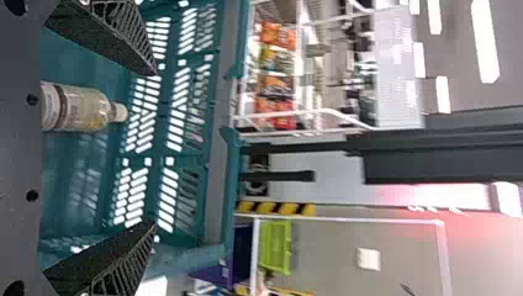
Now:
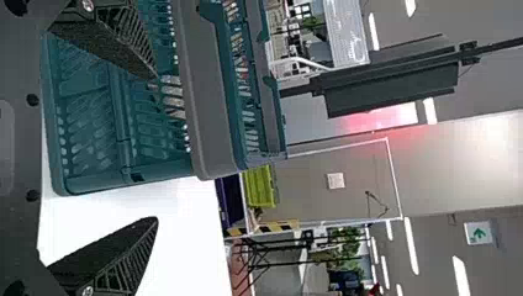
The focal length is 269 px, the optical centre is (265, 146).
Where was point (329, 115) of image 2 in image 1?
[367, 181]
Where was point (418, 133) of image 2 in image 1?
[488, 224]
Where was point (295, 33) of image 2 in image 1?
[357, 88]
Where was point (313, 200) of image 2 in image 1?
[338, 277]
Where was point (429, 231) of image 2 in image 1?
out of view
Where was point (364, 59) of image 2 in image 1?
[419, 123]
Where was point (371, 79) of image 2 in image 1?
[424, 148]
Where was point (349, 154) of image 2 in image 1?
[390, 231]
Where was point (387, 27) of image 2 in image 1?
[461, 92]
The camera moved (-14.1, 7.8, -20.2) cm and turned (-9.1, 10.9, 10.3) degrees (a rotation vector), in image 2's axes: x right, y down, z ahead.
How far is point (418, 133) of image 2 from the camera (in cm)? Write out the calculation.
Match in image 1: (488, 224)
Lens distortion: small
Corrected for the turn = (488, 224) rotated by (9.1, -10.9, -10.3) degrees = (414, 142)
Parallax in y = 142 - 133 = 9 px, too small to triangulate
Depth by eye: about 208.3 cm
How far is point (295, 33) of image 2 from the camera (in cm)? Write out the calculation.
Match in image 1: (357, 88)
Lens distortion: small
Corrected for the turn = (357, 88) rotated by (9.1, -10.9, -10.3) degrees = (291, 34)
Parallax in x = 291 - 295 = -4 px, too small to triangulate
Depth by eye: about 869.8 cm
